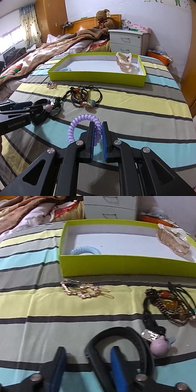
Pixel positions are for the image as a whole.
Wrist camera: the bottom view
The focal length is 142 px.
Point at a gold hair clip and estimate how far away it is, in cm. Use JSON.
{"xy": [83, 290], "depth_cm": 16.9}
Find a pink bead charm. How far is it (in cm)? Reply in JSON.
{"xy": [158, 345], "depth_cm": 10.5}
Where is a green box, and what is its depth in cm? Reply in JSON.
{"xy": [135, 266], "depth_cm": 17.2}
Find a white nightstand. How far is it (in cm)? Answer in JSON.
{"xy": [110, 202], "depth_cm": 73.5}
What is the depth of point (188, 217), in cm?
84.6
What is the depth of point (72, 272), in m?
0.179
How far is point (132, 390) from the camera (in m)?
0.069
